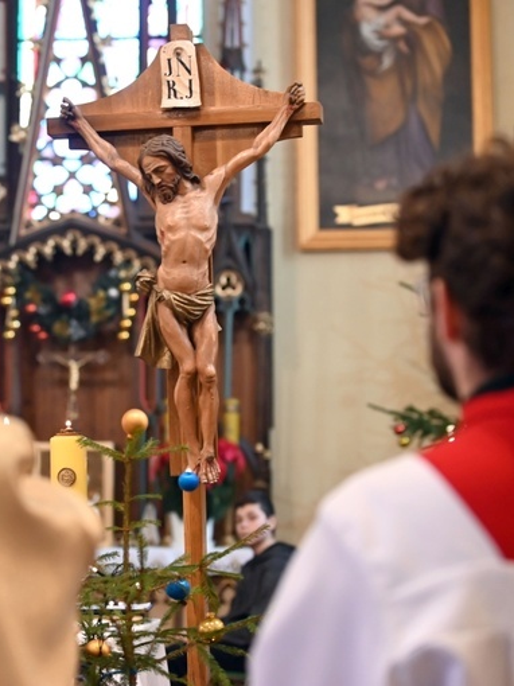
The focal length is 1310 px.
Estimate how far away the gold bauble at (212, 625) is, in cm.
318.4
